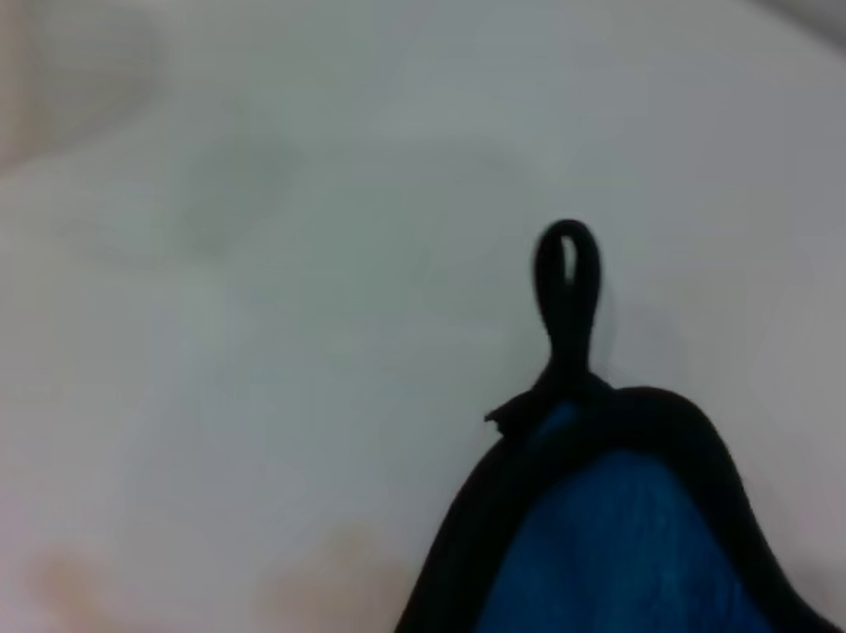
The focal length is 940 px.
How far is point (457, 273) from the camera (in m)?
0.254
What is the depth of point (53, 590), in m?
0.214
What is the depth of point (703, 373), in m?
0.236
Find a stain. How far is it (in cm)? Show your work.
Pixel: (351, 587)
Edge pixels: (266, 578), (413, 578)
Size in pixels = 413 - 266 = 147 px
Real size ≈ 3.3 cm
Distance from the camera = focal length · real size / size in pixels = 940 · 3.3 / 147 = 21.1 cm
